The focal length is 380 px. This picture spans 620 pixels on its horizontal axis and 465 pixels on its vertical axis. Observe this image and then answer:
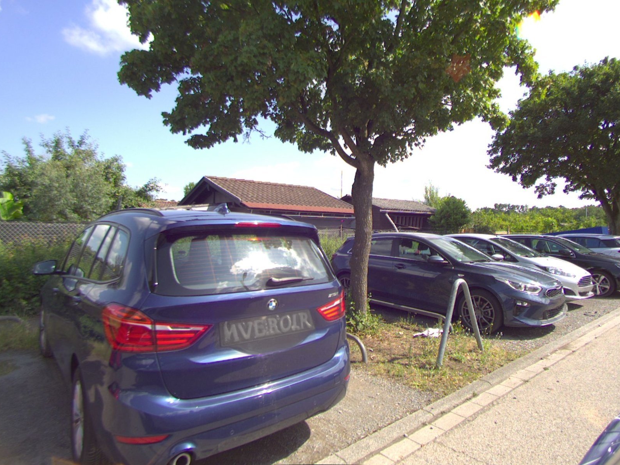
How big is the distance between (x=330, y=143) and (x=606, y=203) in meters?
15.6

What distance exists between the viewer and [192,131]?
5.78 m

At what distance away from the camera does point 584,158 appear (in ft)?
47.6

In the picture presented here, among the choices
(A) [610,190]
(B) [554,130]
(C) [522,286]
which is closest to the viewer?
(C) [522,286]

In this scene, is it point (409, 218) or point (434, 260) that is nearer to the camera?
point (434, 260)

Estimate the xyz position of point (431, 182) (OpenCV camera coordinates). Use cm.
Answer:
(1665, -658, 5195)

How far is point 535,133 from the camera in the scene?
14095 mm

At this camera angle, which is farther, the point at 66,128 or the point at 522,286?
the point at 66,128

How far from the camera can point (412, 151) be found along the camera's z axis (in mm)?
5952

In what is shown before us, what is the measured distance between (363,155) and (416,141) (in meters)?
0.87

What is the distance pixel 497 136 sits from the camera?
1729 cm

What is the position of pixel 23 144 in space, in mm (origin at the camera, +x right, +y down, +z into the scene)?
(-11233, -3344, 15375)

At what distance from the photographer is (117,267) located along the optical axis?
3.46 m

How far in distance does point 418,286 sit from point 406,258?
0.51m

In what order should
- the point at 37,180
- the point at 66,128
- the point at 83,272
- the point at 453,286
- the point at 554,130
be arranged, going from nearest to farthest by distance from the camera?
the point at 83,272
the point at 453,286
the point at 37,180
the point at 554,130
the point at 66,128

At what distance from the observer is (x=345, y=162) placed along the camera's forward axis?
5.65m

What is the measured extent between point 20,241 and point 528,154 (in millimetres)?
21622

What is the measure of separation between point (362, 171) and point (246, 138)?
2120 millimetres

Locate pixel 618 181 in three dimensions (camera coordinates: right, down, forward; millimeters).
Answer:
(11460, -1831, 13982)

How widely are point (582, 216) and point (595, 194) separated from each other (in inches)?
863

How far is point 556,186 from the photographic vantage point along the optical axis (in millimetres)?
19191

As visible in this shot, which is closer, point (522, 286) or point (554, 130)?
point (522, 286)

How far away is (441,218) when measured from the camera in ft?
58.9
